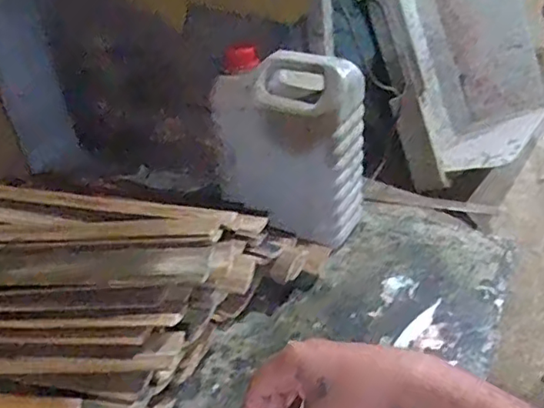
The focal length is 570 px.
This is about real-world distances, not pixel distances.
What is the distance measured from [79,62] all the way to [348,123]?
1.511 ft

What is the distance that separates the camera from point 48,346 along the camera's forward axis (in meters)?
0.495

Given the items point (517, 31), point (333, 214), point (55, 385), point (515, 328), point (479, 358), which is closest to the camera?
point (55, 385)

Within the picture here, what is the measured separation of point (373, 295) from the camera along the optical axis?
2.133 feet

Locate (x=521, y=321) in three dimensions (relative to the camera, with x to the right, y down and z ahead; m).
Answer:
(0.480, 0.226, 1.096)

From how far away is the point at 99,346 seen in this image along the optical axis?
0.483 meters

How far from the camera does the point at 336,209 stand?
2.264 ft

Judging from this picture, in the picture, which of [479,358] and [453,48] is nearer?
[479,358]

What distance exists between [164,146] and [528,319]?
0.757 meters

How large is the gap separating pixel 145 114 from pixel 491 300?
565 mm

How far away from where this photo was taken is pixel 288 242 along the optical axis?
0.658 meters

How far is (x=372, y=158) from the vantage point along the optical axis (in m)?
1.226

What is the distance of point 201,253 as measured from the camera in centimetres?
50.9

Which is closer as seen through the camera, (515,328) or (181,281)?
(181,281)

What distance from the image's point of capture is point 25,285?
1.712 feet

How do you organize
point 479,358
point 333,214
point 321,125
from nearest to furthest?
1. point 479,358
2. point 321,125
3. point 333,214

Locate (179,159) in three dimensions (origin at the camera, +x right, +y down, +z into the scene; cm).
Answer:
(-14.6, -7.0, 90.2)

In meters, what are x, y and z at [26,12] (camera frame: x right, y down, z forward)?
(-0.359, -0.280, 0.837)

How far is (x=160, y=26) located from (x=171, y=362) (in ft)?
1.639

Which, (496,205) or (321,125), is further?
(496,205)

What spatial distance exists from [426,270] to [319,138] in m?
0.202

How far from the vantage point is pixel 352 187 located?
70.0 cm

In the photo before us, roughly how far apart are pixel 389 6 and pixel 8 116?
2.267 ft
